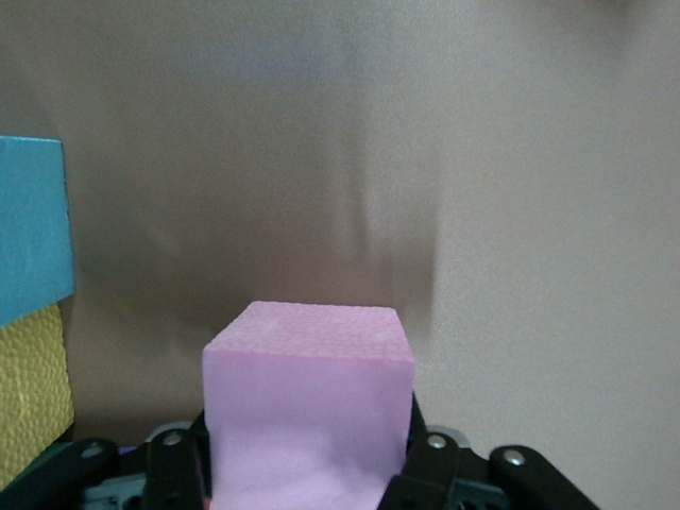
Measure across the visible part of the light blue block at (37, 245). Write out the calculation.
Physical size ≈ 6.0 cm
Opposite edges: (37, 139), (37, 309)
Size in the image = 309 − 139 = 170 px
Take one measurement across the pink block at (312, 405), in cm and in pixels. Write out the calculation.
Physical size ≈ 5.6 cm
Opposite edges: (205, 405), (410, 405)
Size in the image = 410 − 205 = 205 px
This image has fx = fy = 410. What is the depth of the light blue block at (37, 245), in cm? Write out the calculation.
Distance from the camera = focal length × physical size ÷ size in the image = 410 × 6.0 ÷ 170 = 14.5 cm
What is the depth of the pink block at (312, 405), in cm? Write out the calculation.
Distance from the camera = focal length × physical size ÷ size in the image = 410 × 5.6 ÷ 205 = 11.2 cm
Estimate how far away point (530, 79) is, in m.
0.152
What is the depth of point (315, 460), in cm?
11.4
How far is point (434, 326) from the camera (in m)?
0.173
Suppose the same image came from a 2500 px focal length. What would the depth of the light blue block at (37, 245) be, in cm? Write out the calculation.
Distance from the camera = focal length × physical size ÷ size in the image = 2500 × 6.0 ÷ 170 = 88.2 cm
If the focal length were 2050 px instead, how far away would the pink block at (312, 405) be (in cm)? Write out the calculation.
Distance from the camera = focal length × physical size ÷ size in the image = 2050 × 5.6 ÷ 205 = 56.0 cm
